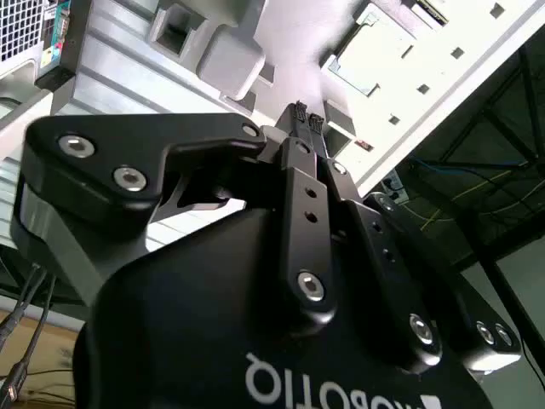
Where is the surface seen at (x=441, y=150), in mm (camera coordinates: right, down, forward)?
(648, -201, 1273)

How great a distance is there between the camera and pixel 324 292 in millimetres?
73

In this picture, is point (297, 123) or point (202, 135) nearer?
point (202, 135)

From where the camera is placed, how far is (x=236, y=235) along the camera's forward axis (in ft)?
0.27

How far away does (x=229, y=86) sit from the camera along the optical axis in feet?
0.60

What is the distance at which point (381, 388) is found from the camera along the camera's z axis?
0.227 ft

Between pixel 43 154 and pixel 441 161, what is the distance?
1.38m

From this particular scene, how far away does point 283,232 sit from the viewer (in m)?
0.08

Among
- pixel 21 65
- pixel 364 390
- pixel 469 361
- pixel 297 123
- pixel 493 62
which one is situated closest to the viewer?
pixel 364 390

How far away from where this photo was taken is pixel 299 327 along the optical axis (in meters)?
0.07

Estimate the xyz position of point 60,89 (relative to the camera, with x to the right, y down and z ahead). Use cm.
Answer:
(-18.7, -10.1, 29.7)

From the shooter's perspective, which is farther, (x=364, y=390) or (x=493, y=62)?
(x=493, y=62)

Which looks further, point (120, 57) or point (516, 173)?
point (516, 173)

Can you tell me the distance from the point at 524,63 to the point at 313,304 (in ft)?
4.09

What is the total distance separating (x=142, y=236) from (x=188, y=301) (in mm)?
24

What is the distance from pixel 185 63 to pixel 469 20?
0.25 metres

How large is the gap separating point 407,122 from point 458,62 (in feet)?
0.23

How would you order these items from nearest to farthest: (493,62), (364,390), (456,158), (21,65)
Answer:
(364,390) < (21,65) < (493,62) < (456,158)

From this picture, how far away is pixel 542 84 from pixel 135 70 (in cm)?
132.3

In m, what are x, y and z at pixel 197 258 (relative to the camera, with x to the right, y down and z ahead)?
(-0.016, 0.012, 0.072)

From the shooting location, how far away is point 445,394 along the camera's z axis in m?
0.08

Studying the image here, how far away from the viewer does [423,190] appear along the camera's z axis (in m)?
1.38

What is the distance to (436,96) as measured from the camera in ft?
1.09
